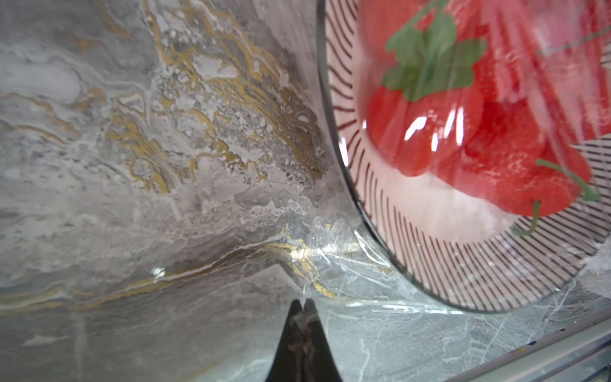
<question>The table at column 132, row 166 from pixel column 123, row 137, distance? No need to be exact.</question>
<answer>10 millimeters</answer>
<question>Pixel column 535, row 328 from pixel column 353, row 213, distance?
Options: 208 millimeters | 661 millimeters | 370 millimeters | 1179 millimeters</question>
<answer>208 millimeters</answer>
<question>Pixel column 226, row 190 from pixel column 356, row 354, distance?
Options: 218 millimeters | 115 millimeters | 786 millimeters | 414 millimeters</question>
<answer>115 millimeters</answer>
